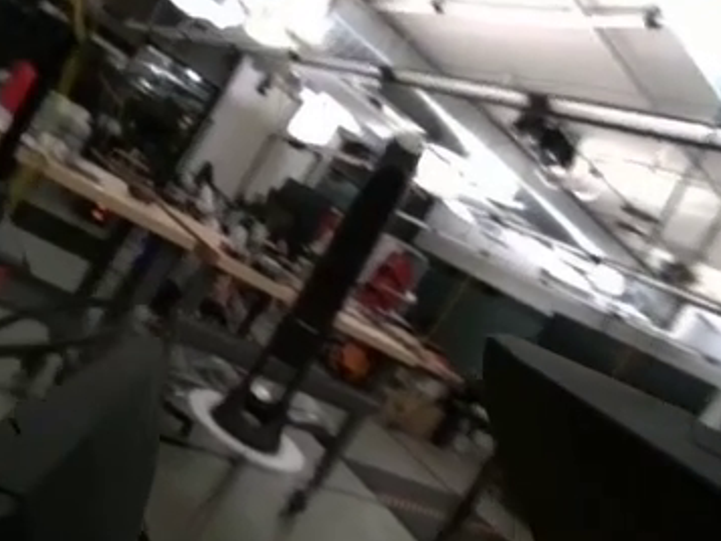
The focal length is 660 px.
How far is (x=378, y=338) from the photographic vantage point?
3.462 metres

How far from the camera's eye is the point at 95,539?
0.073 meters

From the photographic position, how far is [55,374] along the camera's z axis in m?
2.915

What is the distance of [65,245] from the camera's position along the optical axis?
9.663 ft

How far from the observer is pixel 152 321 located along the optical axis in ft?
8.999

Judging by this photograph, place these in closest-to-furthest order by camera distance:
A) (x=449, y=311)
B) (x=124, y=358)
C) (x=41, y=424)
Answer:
1. (x=41, y=424)
2. (x=124, y=358)
3. (x=449, y=311)

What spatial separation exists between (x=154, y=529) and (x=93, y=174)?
139.9 centimetres

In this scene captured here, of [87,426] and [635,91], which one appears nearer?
[87,426]

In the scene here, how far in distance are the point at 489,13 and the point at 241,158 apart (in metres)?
2.144

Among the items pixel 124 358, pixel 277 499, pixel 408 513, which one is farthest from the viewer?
pixel 408 513

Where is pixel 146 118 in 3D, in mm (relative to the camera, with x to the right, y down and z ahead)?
(-1736, -1235, 5101)

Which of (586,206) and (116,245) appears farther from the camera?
(586,206)

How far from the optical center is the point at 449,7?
4664mm

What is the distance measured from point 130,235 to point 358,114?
288.1 cm

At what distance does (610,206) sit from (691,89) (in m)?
1.577

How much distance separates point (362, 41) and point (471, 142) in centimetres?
124.1

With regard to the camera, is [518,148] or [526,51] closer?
[526,51]

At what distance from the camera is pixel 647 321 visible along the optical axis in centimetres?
536.3

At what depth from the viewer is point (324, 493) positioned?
12.360ft

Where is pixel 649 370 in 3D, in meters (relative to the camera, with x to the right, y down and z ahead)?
(1.019, 0.357, 2.544)

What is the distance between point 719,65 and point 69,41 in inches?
129.07

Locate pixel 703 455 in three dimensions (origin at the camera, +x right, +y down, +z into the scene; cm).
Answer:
(3.4, 1.9, 7.2)

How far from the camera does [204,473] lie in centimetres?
309.8
